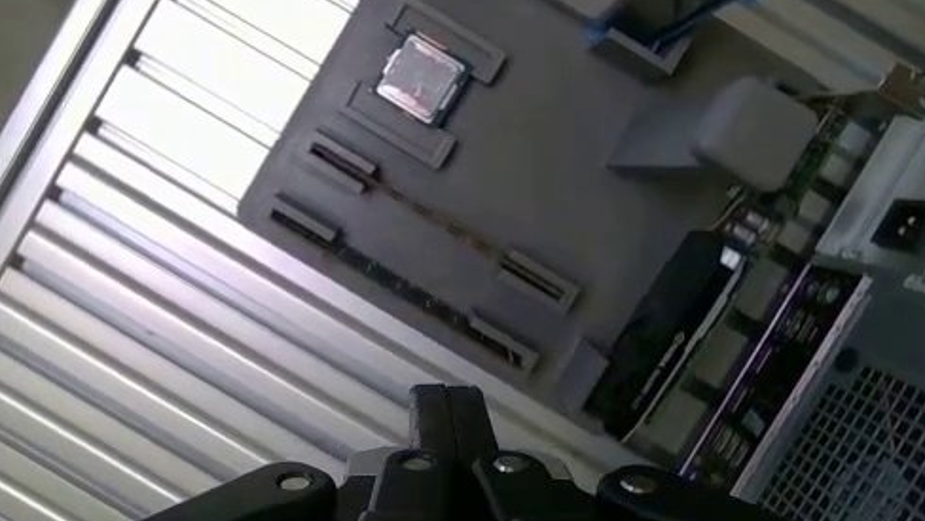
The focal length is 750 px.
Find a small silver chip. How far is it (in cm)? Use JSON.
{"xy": [423, 76], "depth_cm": 35.2}
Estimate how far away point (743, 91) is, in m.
0.228
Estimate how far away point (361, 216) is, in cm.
36.4
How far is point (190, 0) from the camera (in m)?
0.373
